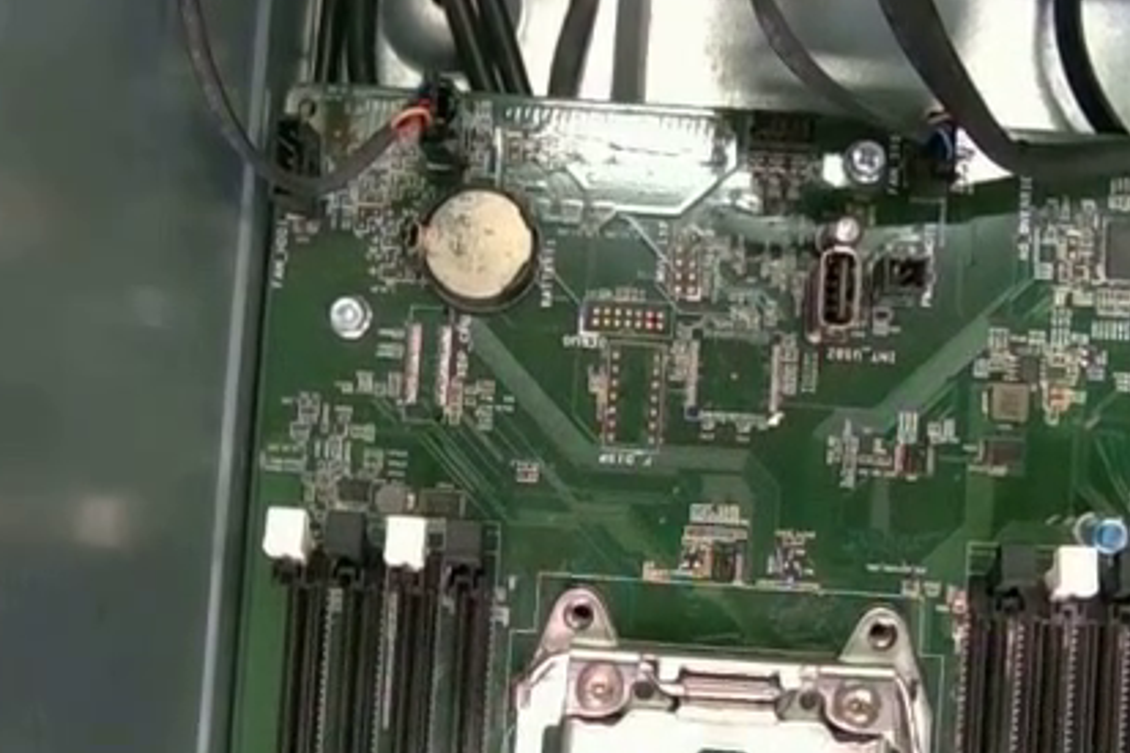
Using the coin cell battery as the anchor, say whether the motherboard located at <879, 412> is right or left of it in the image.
right
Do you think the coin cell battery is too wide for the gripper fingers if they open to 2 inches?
nope
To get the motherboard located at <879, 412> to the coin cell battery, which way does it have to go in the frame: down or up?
up
